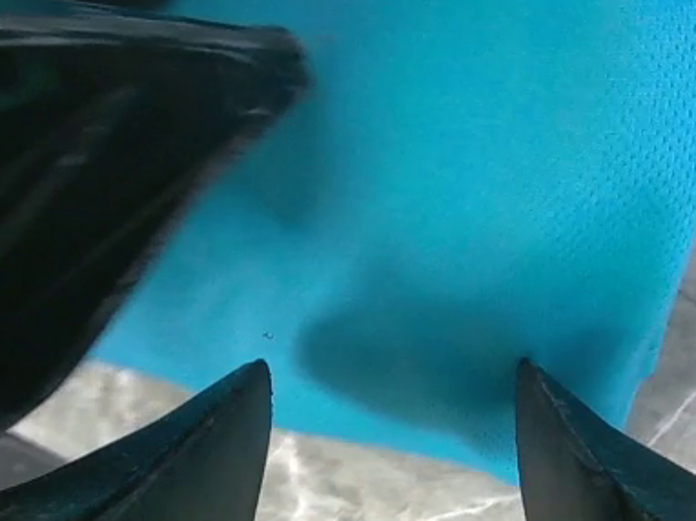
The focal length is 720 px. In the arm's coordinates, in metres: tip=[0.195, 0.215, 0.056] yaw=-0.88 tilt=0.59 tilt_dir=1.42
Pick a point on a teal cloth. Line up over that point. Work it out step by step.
Teal cloth: at (536, 33)
Spot straight below the gripper: (421, 347)
Error right in the picture ≈ 0.021 m
Error up in the picture ≈ 0.067 m
Picture right, in the arm's axes = (cos(yaw), sin(yaw)) = (cos(-0.88), sin(-0.88)) = (0.637, -0.771)
Picture up, in the arm's axes = (-sin(yaw), cos(yaw)) = (0.771, 0.637)
Move = error right * picture right + error up * picture up = 0.021 * (0.637, -0.771) + 0.067 * (0.771, 0.637) = (0.065, 0.026) m
Goal = tip + move = (0.195, 0.215) + (0.065, 0.026) = (0.260, 0.241) m
Distance to move = sqrt(0.065^2 + 0.026^2) = 0.070 m
Lined up before the move (within 0.02 m)? 0.070 >= 0.02, so no
